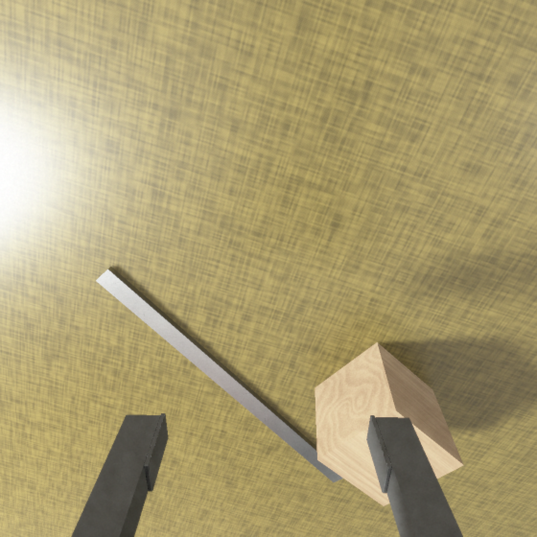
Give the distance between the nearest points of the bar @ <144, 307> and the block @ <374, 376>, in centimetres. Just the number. 2.8
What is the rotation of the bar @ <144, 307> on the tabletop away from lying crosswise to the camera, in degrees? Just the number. 48
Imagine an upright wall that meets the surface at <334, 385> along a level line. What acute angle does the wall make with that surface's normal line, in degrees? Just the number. 90
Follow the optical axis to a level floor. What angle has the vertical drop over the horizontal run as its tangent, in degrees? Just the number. 63
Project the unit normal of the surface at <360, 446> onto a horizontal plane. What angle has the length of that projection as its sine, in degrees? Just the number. 0
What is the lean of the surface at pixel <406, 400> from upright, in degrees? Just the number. 0
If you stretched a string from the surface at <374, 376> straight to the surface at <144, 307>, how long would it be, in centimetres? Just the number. 11.4
